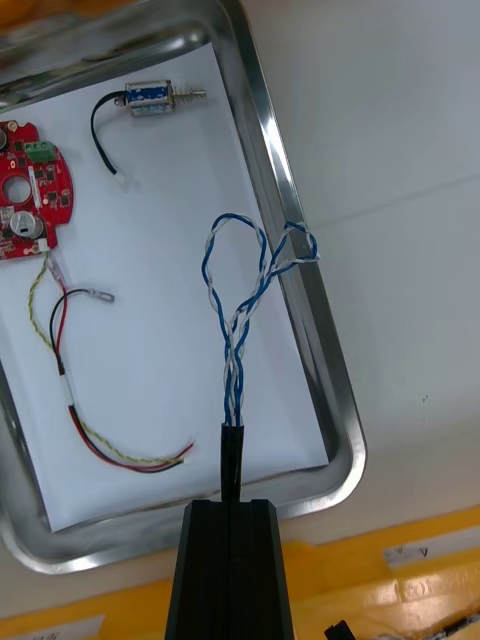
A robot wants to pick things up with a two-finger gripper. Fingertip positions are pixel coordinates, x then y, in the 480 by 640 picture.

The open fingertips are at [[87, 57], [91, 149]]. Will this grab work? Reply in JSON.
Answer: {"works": false, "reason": "misses"}

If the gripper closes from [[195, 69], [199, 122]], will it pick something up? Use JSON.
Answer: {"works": false, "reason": "slips"}

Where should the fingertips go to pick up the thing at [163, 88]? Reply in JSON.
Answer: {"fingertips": [[154, 70], [158, 129]]}

